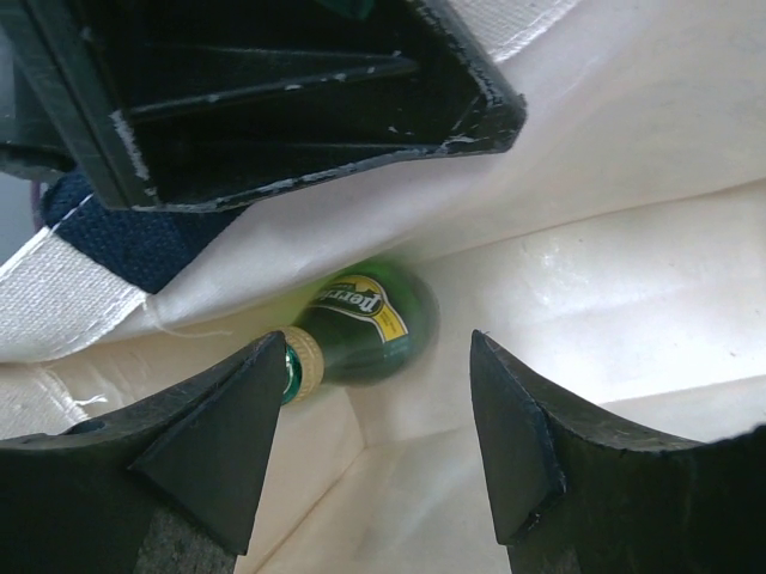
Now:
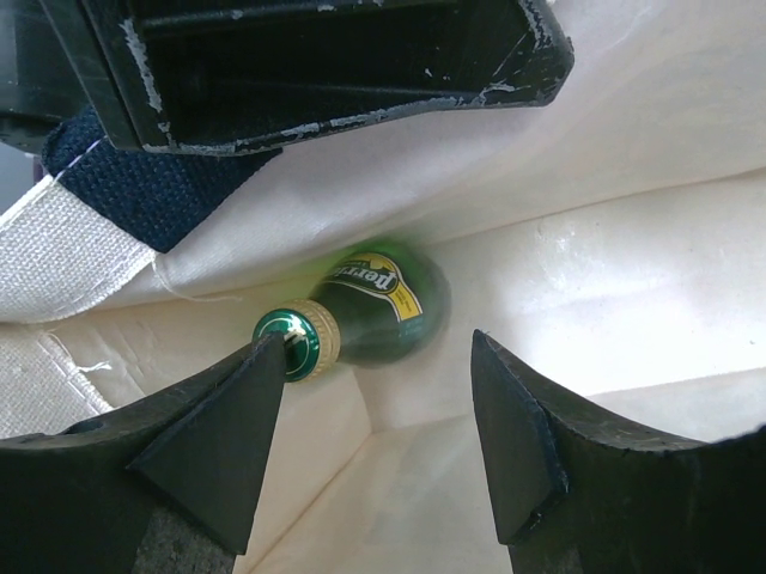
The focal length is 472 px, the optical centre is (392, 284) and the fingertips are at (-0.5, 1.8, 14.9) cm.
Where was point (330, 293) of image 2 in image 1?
[315, 318]
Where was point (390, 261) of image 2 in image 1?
[376, 282]
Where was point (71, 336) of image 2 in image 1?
[68, 371]
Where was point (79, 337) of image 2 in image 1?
[76, 372]
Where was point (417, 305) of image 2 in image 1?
[402, 326]
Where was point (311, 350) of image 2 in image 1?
[294, 377]
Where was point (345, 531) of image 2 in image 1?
[334, 547]
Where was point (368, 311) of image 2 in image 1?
[352, 333]
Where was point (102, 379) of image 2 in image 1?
[98, 412]
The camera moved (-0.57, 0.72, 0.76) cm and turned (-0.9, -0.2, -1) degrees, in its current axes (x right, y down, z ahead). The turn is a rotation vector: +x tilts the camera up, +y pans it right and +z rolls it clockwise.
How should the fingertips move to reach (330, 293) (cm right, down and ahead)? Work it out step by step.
Same point in image 1: (315, 318)
Lens distortion: small
With the camera's turn undone = (315, 318) rotated by (0.9, 0.2, 1) degrees = (316, 309)
Disparity in y = 309 - 293 = 16 px
Pixels from centre = 309 - 284 = 25 px
Depth = (focal length * move down - pixels from centre * move ahead) / disparity = (472 * 0.72 - 25 * 0.76) / 16 = (339.84 - 19) / 16 = 320.84 / 16 = 20.1 cm
Right of the camera = (x - centre x) * depth / focal length = (330 - 392) * 20.1 / 472 = -2.6 cm
Down from the camera = (y - centre y) * depth / focal length = (293 - 284) * 20.1 / 472 = 0.4 cm
Offset = (right, down, depth) - fingertips = (-2.6, 0.4, 20.1) - (-0.5, 1.8, 14.9) = (-2.1, -1.4, 5.2) cm
Would the fingertips close on that exact spot? no
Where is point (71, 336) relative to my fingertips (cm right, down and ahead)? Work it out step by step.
Same point in image 1: (68, 371)
Lens distortion: small
With the camera's turn undone = (68, 371) rotated by (0.9, 0.2, 1) degrees = (70, 358)
Disparity in y = 358 - 336 = 22 px
Pixels from centre = 358 - 284 = 74 px
Depth = (focal length * move down - pixels from centre * move ahead) / disparity = (472 * 0.72 - 74 * 0.76) / 22 = (339.84 - 56.24) / 22 = 283.6 / 22 = 12.9 cm
Right of the camera = (x - centre x) * depth / focal length = (71 - 392) * 12.9 / 472 = -8.8 cm
Down from the camera = (y - centre y) * depth / focal length = (336 - 284) * 12.9 / 472 = 1.4 cm
Offset = (right, down, depth) - fingertips = (-8.8, 1.4, 12.9) - (-0.5, 1.8, 14.9) = (-8.3, -0.4, -2.0) cm
Would the fingertips close on that exact spot? no
